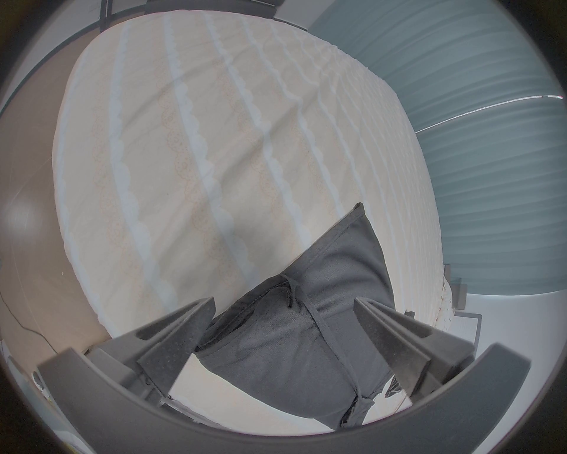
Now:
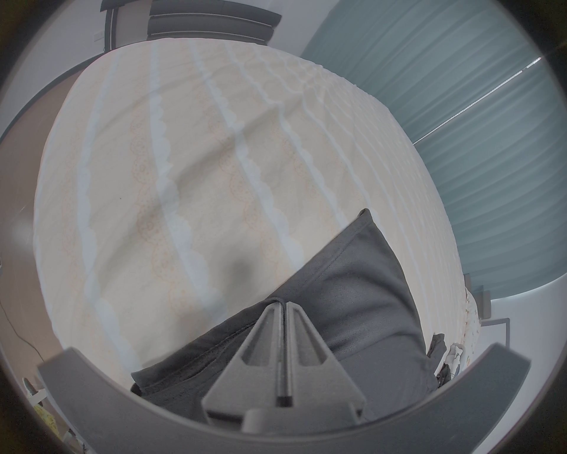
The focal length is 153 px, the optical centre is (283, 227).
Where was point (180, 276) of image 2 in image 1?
[227, 255]
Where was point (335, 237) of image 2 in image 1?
[334, 225]
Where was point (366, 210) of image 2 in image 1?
[360, 204]
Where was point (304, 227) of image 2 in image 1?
[312, 217]
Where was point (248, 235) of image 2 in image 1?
[274, 223]
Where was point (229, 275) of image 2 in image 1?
[261, 253]
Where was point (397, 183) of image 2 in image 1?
[392, 177]
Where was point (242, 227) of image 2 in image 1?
[270, 217]
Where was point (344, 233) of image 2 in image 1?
[341, 223]
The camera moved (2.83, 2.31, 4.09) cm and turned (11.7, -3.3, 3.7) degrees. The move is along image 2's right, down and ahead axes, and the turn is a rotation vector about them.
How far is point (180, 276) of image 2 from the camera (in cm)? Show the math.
Same point in image 1: (227, 255)
Lens distortion: too large to triangulate
Depth by eye ≈ 9.0 cm
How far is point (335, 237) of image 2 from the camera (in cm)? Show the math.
Same point in image 1: (334, 225)
Lens distortion: small
Corrected for the turn = (334, 225) rotated by (-11.7, 3.3, -3.7) degrees = (346, 253)
Parallax in y = 253 - 237 = 16 px
Pixels from centre = 253 - 227 = 26 px
Depth = (focal length · move down - pixels from centre · move ahead) / parallax = (153 · 2.31 - 26 · 4.09) / 16 = (353.43 - 106.34) / 16 = 247.09 / 16 = 15.4 cm
